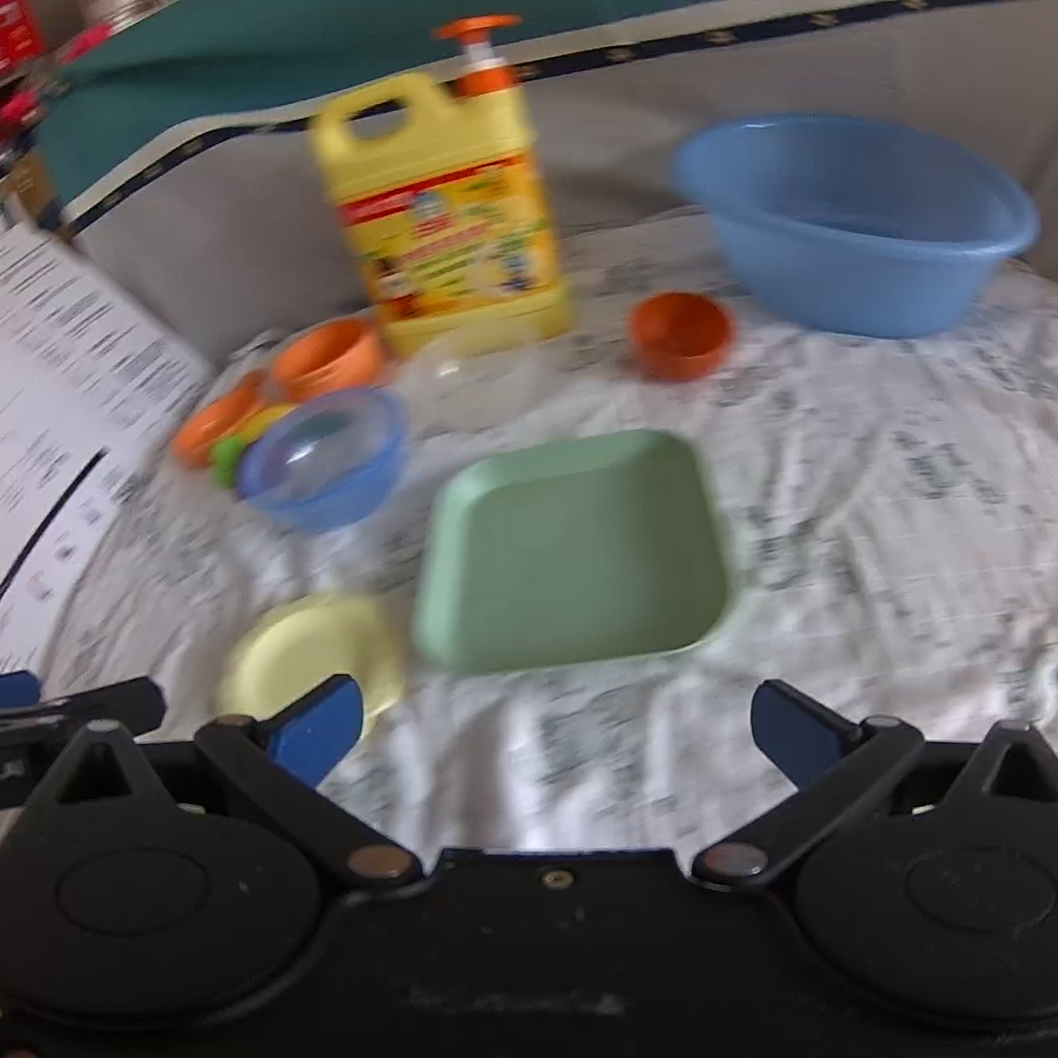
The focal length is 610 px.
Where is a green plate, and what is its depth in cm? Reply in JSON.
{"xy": [566, 553], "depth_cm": 29.7}
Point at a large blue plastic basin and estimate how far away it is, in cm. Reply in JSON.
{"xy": [900, 251], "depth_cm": 26.8}
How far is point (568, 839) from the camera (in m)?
0.20
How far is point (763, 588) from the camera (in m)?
0.26
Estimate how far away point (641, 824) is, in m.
0.20
